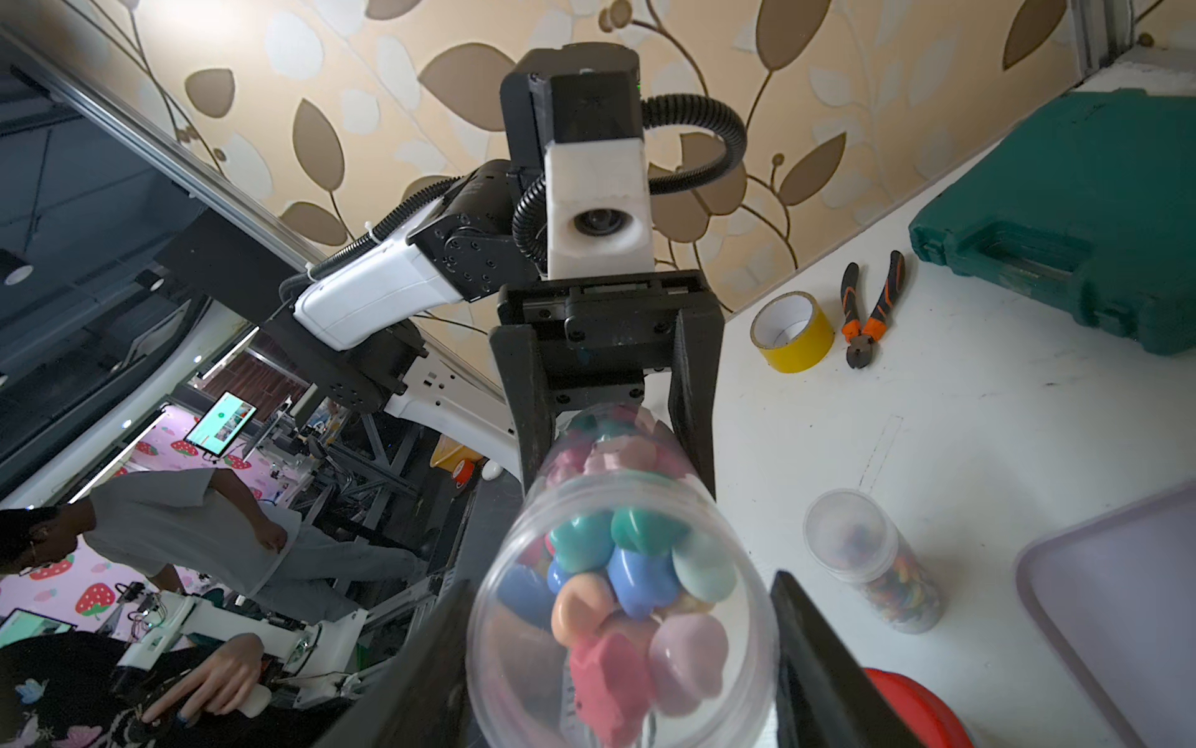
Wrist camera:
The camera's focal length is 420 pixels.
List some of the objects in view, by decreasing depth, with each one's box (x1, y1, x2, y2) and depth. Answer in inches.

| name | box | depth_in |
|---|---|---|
| yellow tape roll | [750, 292, 834, 373] | 22.5 |
| orange black pliers | [841, 251, 906, 369] | 18.6 |

